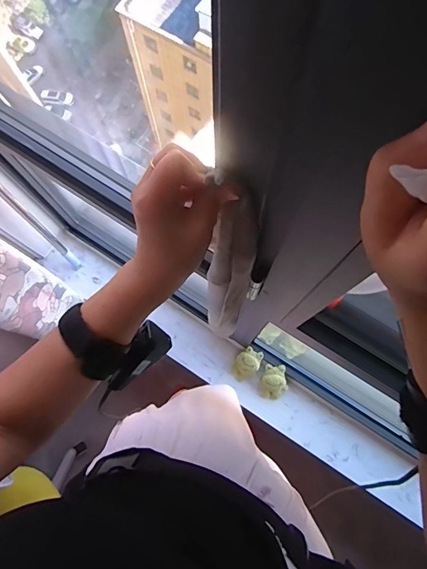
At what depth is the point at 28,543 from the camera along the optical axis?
1.277ft

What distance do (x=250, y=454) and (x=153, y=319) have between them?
0.86 meters

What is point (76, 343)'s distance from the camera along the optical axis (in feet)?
1.08

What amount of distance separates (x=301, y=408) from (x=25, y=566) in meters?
0.97

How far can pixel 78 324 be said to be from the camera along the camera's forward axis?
1.096 ft

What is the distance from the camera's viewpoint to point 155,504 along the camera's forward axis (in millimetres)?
419

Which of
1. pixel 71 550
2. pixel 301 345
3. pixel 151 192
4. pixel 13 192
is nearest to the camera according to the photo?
pixel 151 192

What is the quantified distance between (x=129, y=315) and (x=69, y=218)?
3.607 ft

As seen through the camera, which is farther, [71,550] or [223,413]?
[223,413]

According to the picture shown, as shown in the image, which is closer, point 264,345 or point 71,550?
point 71,550

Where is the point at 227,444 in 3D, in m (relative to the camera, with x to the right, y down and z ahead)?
(0.016, 0.184, 0.476)

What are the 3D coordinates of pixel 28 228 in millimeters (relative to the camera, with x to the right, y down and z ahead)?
(-575, -173, 1268)

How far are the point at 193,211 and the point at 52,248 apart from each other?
1183mm

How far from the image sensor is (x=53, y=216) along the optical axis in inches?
50.49

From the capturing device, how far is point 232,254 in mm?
362

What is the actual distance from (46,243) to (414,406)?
1.30 m

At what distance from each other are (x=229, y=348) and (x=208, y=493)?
33.42 inches

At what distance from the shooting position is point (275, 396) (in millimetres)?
1249

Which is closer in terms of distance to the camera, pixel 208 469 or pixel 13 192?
pixel 208 469

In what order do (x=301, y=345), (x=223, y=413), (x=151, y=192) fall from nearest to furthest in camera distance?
(x=151, y=192) < (x=223, y=413) < (x=301, y=345)

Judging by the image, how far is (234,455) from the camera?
18.20 inches

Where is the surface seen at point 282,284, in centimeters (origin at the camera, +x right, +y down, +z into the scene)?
(18.8, -0.1, 113.2)

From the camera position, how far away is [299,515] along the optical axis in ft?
1.44
